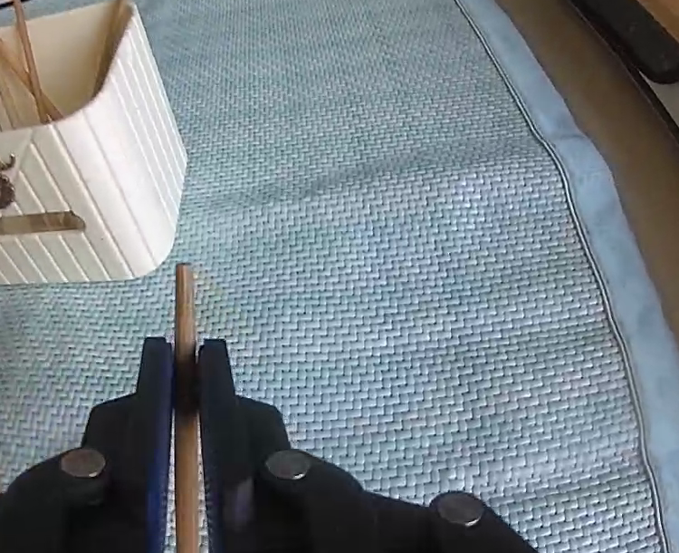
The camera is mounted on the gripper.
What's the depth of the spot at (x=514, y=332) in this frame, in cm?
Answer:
29.6 centimeters
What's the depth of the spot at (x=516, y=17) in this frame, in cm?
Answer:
47.5 centimeters
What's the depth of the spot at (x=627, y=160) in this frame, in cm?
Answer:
36.2 centimeters
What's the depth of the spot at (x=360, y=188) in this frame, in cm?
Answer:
35.1 centimeters
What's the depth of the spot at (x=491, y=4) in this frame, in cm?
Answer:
48.7 centimeters
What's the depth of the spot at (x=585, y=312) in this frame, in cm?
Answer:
30.0 centimeters
